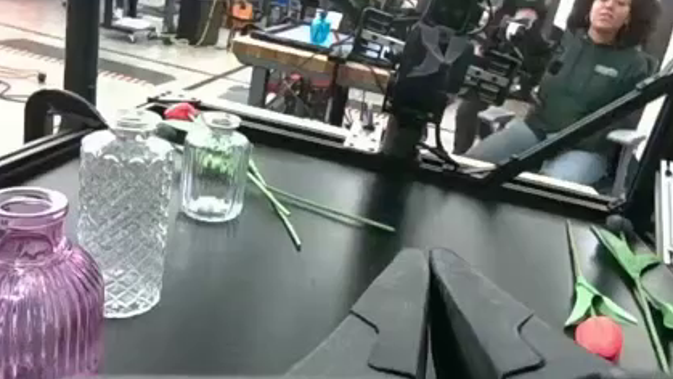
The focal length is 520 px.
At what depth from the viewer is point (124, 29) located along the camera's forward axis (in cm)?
534.8

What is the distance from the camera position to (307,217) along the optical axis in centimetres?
56.3

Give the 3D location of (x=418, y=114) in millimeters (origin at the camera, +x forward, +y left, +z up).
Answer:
(731, -117, 106)

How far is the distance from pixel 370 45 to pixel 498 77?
5.98 inches

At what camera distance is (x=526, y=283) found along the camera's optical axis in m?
0.510

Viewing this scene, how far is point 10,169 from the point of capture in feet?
1.707

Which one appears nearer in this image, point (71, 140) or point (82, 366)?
point (82, 366)

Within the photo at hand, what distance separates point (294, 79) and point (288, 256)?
1530mm

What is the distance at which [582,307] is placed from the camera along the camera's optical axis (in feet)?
1.548

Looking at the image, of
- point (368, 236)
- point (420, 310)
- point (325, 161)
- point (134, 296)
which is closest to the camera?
point (420, 310)

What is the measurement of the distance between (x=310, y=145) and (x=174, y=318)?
0.430 m

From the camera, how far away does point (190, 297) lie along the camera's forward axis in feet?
1.312

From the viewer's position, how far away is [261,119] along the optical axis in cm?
82.7

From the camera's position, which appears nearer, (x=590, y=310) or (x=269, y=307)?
(x=269, y=307)

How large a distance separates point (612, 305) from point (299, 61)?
4.773 feet

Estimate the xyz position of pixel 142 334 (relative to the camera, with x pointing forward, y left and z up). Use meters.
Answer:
(0.355, 0.127, -0.096)

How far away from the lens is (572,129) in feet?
2.361

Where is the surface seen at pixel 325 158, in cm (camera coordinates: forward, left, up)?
(75.2, 1.4, 4.5)

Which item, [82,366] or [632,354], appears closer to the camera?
[82,366]

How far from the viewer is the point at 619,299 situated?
0.509 m

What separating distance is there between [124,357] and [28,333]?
4.70 inches

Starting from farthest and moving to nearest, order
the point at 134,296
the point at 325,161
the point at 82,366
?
the point at 325,161 → the point at 134,296 → the point at 82,366

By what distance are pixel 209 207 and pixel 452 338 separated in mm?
443
